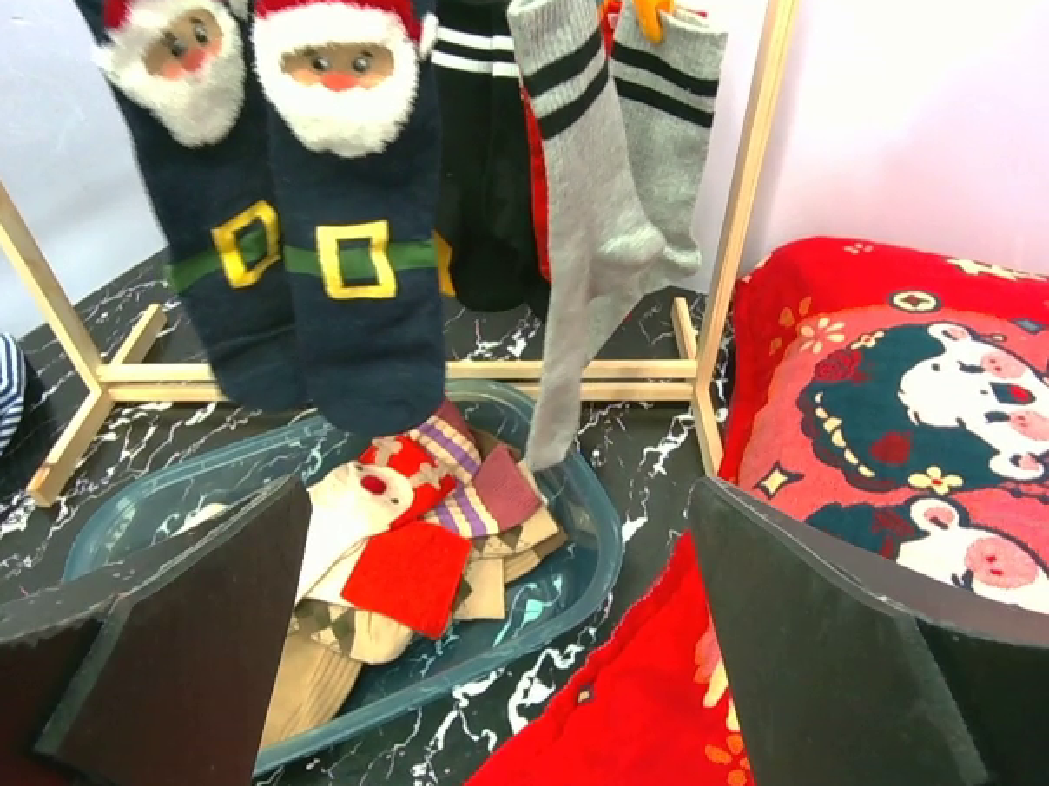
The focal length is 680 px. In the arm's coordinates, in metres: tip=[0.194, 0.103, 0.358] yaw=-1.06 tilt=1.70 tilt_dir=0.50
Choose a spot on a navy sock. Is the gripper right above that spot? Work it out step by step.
Navy sock: at (174, 47)
Where the gripper would land: below the picture
Error right in the picture ≈ -0.123 m
Error up in the picture ≈ 0.195 m
Picture right, in the arm's axes = (cos(yaw), sin(yaw)) = (cos(-1.06), sin(-1.06)) = (0.489, -0.872)
Picture up, in the arm's axes = (-sin(yaw), cos(yaw)) = (0.872, 0.489)
Move = error right × picture right + error up × picture up = -0.123 × (0.489, -0.872) + 0.195 × (0.872, 0.489) = (0.110, 0.203) m
Goal = tip + move = (0.194, 0.103) + (0.110, 0.203) = (0.304, 0.306) m
Length of the move = √(0.110² + 0.203²) = 0.231 m
Lined up (within 0.02 m)? 0.231 ≥ 0.02, so no
